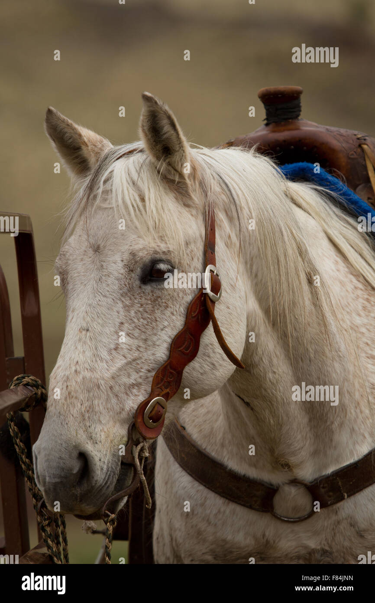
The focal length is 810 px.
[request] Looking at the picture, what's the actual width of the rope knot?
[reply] 0.2 ft.
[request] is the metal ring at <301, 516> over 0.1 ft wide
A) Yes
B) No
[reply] A)
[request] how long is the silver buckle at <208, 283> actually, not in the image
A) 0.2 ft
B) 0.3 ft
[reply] A)
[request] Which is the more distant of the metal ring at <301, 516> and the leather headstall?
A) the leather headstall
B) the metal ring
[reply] B)
